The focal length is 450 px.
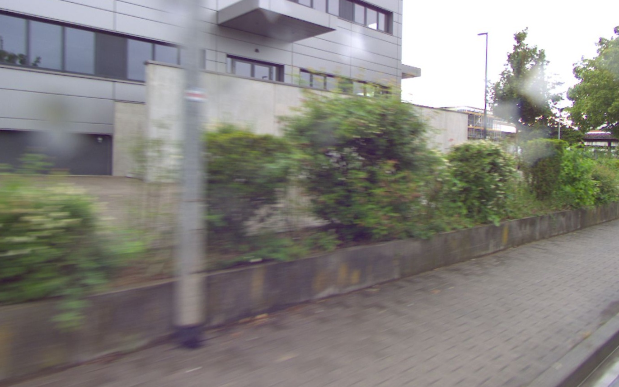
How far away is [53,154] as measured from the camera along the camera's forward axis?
2.96 m

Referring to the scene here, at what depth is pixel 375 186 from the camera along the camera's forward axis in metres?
4.88

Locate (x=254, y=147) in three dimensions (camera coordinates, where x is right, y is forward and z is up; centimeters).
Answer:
(-50, 406, 41)

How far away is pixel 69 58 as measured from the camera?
26.1 meters

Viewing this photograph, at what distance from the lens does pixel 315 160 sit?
5038 millimetres

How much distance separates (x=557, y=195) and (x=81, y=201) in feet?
31.5

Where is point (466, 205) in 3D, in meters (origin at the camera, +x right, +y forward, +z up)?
(2.28, 6.73, -0.15)

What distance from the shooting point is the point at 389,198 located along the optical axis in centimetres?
564

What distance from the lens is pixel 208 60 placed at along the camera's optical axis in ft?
10.4

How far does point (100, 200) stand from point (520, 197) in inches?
284

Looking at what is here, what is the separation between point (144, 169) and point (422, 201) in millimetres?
3785

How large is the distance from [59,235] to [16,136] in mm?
10349

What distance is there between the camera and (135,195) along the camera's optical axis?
11.6 feet

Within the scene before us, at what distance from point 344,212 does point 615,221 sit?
10.0 metres

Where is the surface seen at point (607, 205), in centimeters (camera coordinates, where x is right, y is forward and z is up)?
(727, 1156, -26)

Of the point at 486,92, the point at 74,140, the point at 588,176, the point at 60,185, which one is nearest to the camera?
the point at 60,185

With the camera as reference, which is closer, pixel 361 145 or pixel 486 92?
pixel 361 145

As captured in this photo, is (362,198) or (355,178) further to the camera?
(355,178)

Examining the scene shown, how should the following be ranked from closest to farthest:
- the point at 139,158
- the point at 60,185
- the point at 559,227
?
the point at 60,185
the point at 139,158
the point at 559,227

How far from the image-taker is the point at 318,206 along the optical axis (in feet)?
16.0

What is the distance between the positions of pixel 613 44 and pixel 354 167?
108 ft

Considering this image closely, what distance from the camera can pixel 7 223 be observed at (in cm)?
262

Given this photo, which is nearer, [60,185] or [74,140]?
[60,185]
